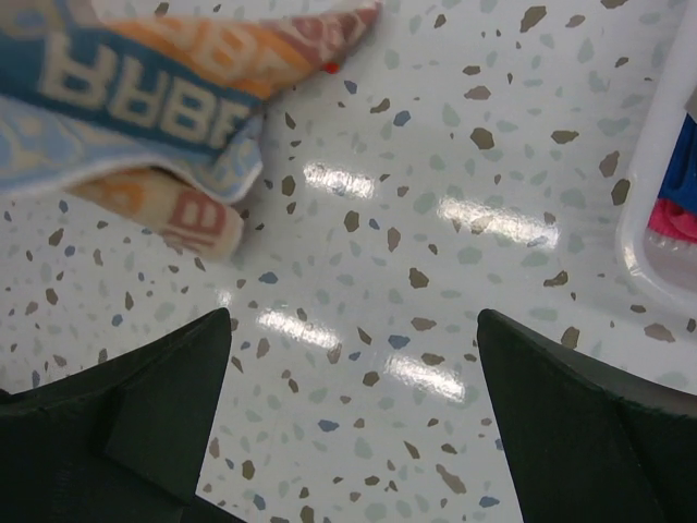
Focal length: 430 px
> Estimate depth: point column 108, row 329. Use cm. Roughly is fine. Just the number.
46
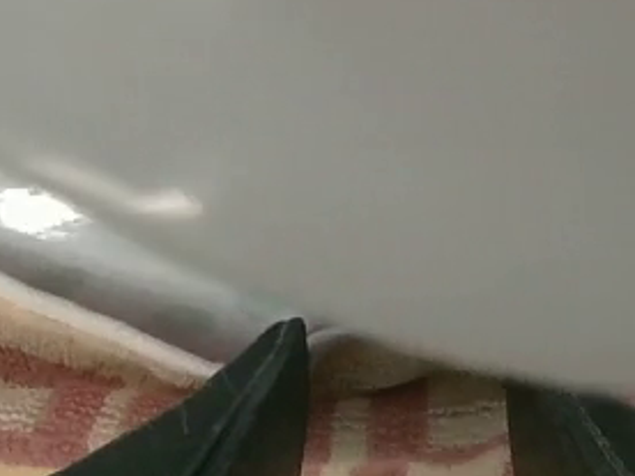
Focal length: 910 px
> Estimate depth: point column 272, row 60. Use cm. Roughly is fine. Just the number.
13
